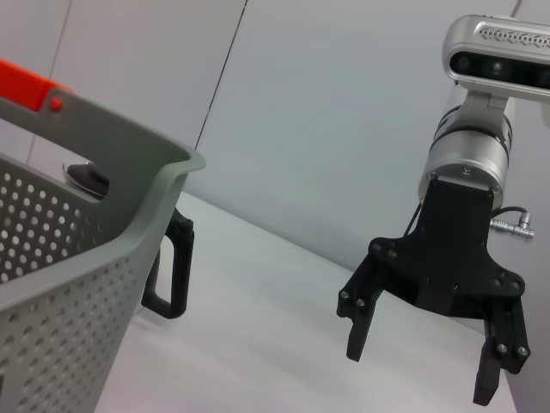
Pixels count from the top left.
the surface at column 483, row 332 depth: 801 mm.
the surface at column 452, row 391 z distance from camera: 586 mm.
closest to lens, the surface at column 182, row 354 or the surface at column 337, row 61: The surface at column 182, row 354.
